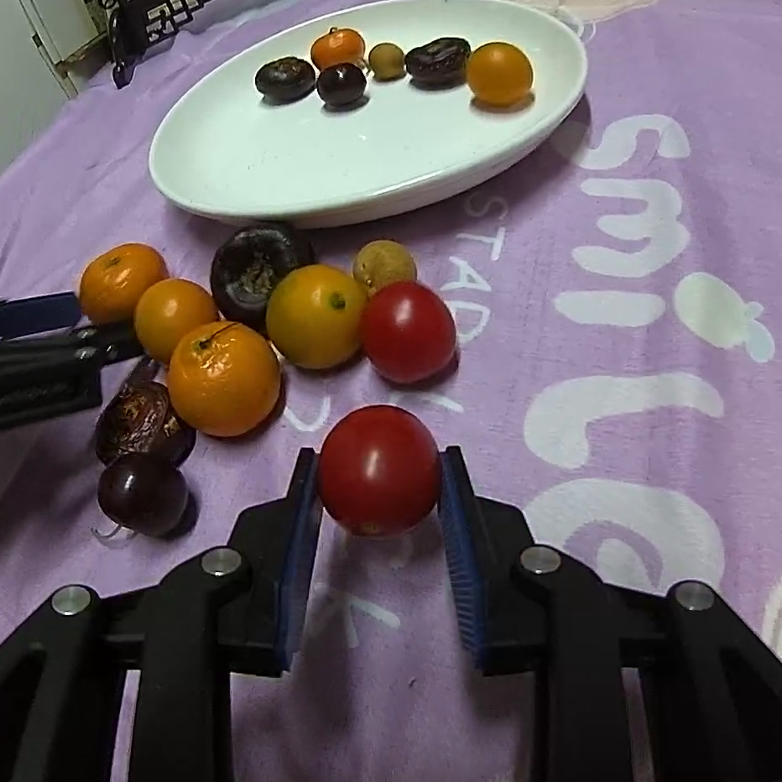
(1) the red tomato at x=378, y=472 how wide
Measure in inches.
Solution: 1.0
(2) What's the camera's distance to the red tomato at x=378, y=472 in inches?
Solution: 4.1
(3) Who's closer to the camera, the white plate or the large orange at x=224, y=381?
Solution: large orange
